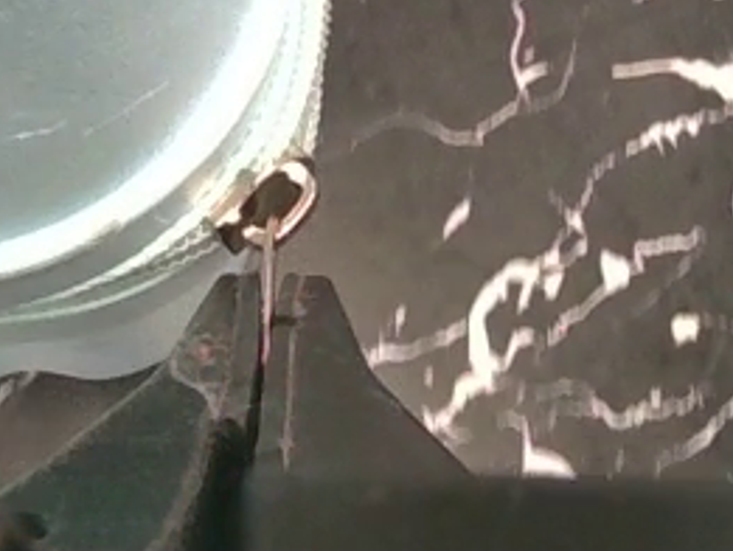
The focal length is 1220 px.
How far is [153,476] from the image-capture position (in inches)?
3.37

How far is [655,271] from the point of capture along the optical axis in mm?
292

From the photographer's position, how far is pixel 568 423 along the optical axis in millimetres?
282

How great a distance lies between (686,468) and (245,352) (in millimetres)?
189

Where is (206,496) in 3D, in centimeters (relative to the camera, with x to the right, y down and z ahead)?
(-1.1, 1.4, 8.2)

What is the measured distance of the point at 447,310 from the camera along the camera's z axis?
283mm

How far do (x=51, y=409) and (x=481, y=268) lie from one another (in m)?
0.10

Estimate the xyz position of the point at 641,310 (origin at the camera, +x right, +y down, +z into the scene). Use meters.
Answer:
(0.064, 0.008, 0.290)

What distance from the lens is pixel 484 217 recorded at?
0.29 meters

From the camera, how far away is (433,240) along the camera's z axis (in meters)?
0.29

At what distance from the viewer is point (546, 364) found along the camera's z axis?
11.17 inches

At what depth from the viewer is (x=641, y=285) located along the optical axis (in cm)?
29.1

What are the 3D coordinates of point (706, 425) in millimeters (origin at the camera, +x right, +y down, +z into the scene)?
(78, 34, 286)

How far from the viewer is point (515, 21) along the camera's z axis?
0.985ft

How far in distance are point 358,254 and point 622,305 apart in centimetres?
6.3
